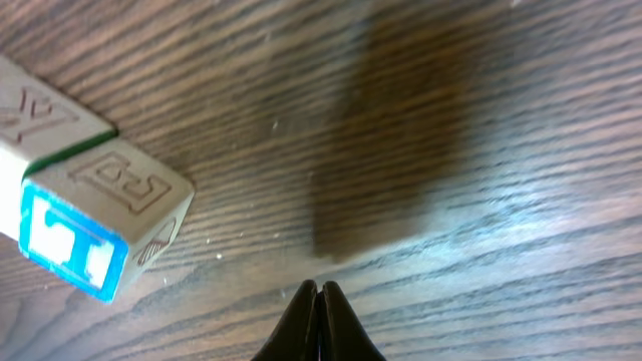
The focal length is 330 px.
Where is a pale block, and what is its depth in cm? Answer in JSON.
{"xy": [105, 201], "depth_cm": 8.7}
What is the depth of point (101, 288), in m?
0.09
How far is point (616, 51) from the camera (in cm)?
6.5
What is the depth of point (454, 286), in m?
0.10
